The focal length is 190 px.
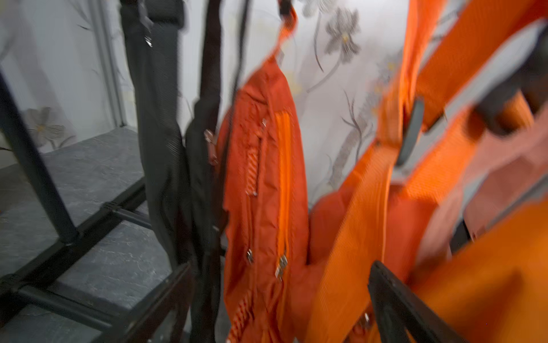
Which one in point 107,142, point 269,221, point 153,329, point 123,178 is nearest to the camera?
point 153,329

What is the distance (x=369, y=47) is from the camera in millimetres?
452

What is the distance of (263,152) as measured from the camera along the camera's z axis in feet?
0.749

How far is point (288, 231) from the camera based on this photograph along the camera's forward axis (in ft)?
0.734

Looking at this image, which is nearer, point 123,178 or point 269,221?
point 269,221

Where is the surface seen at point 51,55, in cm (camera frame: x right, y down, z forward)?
(-61.8, -27.9, 52.5)

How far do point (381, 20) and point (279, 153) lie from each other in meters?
0.418

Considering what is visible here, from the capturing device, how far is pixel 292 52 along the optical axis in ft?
1.642

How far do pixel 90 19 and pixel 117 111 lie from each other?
0.263 m

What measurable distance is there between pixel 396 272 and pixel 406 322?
0.337ft

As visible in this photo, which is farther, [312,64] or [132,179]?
[132,179]

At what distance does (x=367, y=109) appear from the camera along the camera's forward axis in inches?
20.00

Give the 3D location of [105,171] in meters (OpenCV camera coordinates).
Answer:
(-0.489, 0.015, 0.544)

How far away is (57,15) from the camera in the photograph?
50.7 centimetres

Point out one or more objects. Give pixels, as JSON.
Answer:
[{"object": "black bag", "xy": [160, 133]}]

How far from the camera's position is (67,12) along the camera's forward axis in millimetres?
522

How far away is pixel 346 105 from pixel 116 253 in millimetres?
612

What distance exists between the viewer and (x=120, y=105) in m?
0.713
